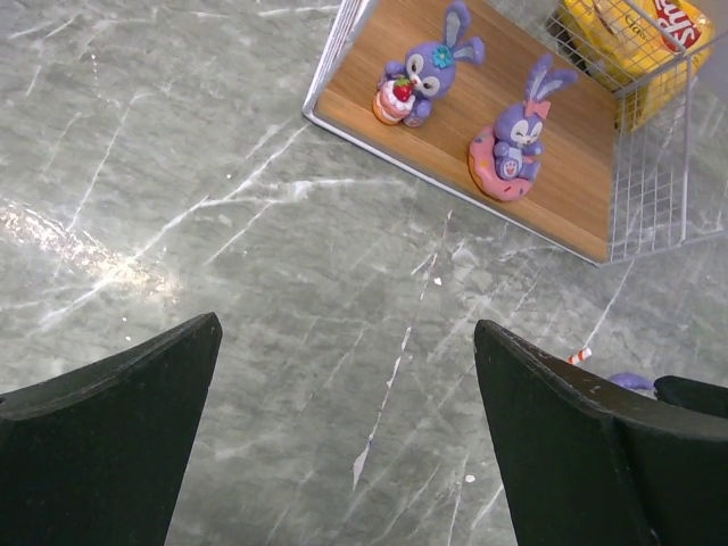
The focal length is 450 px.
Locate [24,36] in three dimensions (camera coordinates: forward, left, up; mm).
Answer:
(246, 189, 133)

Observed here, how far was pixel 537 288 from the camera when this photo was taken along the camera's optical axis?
377mm

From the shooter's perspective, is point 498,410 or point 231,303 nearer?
point 498,410

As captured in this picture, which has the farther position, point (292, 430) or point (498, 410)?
point (292, 430)

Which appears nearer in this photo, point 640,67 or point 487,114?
point 487,114

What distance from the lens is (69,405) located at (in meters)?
0.077

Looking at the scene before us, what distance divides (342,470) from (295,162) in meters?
0.203

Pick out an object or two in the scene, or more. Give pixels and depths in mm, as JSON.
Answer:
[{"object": "yellow bag", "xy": [637, 34], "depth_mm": 448}]

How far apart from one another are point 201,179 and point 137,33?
10.0 centimetres

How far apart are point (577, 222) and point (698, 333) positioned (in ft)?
0.695

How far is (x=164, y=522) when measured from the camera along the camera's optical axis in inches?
4.44

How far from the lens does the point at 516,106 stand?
322mm

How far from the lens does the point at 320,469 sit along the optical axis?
0.271m

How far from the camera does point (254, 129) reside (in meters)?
0.294

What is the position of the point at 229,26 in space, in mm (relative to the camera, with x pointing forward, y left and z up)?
(301, 91, 170)

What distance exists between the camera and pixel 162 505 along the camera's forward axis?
4.36 inches

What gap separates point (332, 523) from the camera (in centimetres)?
26.8

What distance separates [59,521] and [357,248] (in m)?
0.248
